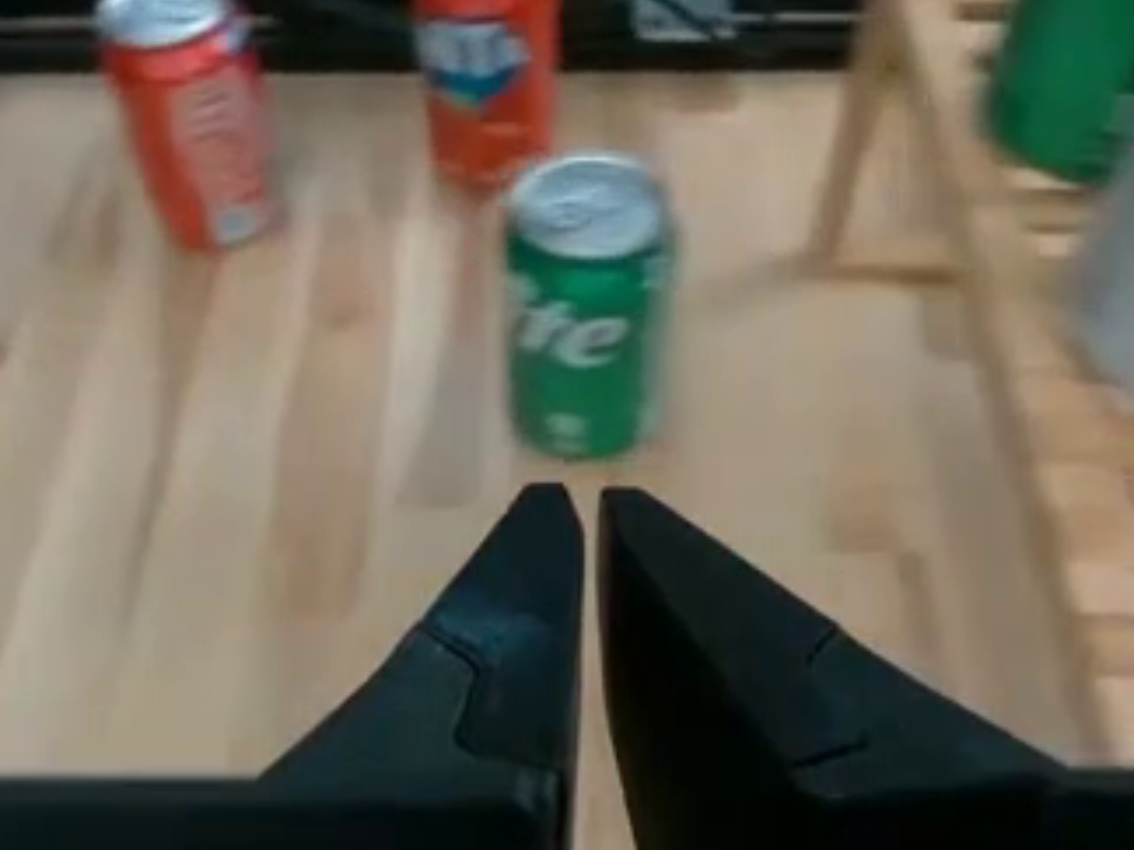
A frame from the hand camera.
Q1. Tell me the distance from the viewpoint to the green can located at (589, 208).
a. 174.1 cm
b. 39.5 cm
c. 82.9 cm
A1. b. 39.5 cm

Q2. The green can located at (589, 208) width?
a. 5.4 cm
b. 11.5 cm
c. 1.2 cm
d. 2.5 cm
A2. a. 5.4 cm

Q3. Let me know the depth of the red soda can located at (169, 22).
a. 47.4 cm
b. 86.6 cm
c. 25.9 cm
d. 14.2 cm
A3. a. 47.4 cm

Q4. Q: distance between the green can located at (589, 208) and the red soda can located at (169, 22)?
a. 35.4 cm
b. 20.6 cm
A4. b. 20.6 cm

